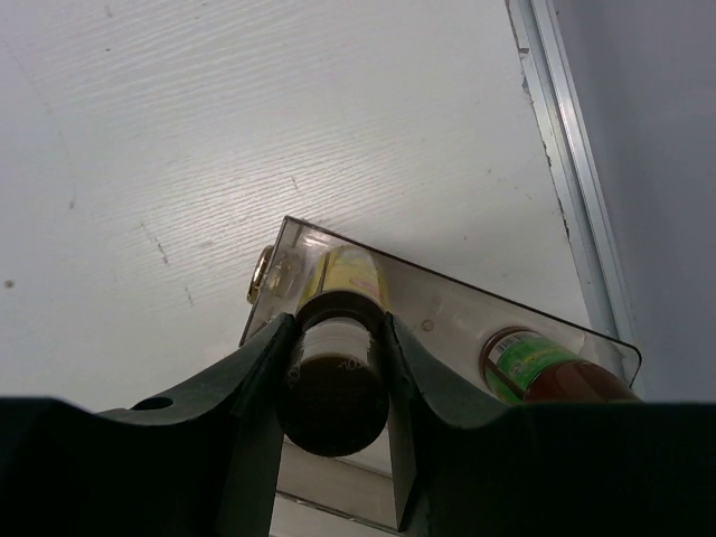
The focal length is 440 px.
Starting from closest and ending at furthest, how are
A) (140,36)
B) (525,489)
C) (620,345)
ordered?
(525,489), (140,36), (620,345)

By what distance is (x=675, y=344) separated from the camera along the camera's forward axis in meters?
0.33

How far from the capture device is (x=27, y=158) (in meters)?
0.30

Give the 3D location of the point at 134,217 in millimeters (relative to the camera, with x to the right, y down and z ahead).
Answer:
(-156, -40, 303)

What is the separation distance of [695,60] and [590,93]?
0.08 metres

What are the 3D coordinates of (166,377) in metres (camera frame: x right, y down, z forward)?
(-0.140, 0.074, 0.317)

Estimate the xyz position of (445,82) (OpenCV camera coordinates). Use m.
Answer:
(0.059, -0.131, 0.296)

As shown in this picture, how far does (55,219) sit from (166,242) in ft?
0.26

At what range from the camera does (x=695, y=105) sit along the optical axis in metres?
0.25

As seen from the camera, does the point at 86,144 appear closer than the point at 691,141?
No

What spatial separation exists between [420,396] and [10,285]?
1.127 feet

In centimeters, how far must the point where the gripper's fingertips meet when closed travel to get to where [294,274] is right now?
16.2

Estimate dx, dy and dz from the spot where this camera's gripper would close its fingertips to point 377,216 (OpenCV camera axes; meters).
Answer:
(0.020, -0.057, 0.156)

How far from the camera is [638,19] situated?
0.869 feet

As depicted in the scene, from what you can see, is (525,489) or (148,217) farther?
(148,217)

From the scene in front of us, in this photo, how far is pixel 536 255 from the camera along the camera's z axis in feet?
1.02

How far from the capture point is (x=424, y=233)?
30.8cm

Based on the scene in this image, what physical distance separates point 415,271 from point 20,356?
0.955 feet

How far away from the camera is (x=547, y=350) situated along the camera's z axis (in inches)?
10.05

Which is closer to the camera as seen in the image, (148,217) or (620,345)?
(148,217)

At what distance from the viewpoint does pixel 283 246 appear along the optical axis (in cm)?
29.8

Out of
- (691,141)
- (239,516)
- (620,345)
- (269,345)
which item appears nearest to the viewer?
(239,516)

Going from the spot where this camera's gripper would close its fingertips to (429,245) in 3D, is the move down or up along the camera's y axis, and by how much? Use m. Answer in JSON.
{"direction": "up", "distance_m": 0.037}

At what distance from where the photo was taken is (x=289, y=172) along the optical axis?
0.30 metres

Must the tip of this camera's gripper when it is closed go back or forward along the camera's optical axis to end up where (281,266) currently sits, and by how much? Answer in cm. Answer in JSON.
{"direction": "forward", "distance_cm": 14.1}

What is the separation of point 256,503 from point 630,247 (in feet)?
1.13

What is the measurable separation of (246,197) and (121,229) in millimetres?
91
